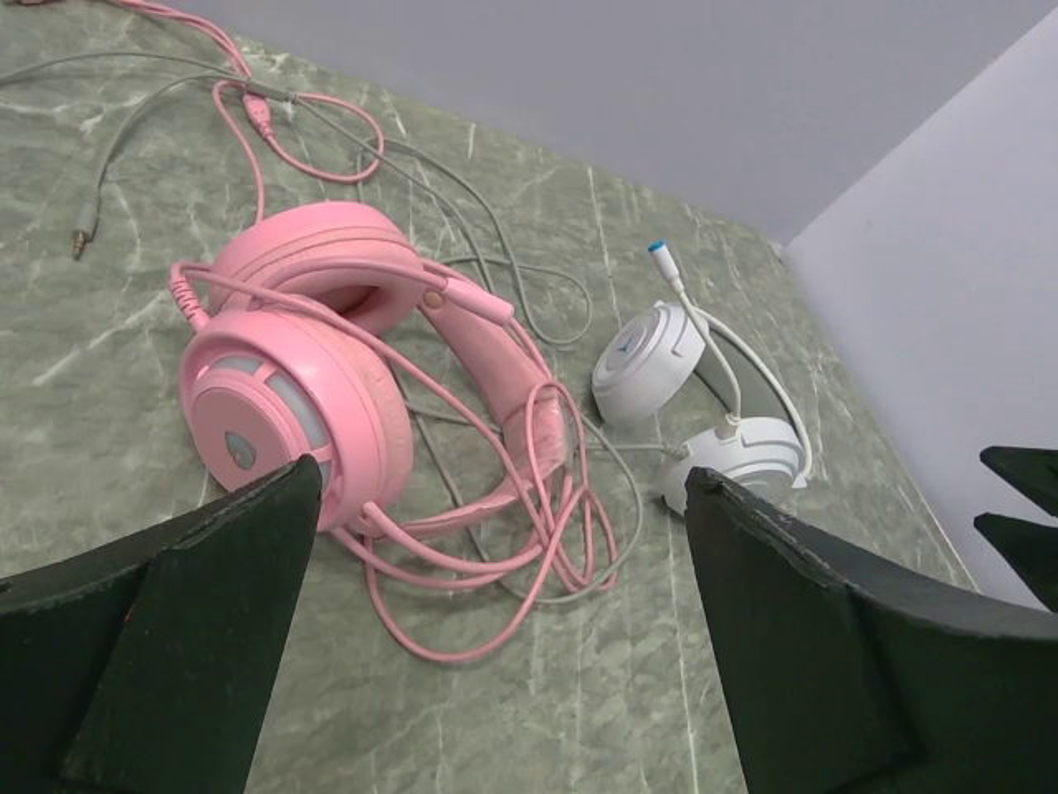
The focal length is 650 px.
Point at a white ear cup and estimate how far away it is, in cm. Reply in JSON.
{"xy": [762, 455], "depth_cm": 40.6}
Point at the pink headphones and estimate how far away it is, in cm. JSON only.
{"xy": [285, 373], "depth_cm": 24.2}
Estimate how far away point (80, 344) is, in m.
0.301
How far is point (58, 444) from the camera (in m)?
0.273
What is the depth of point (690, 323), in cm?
41.9
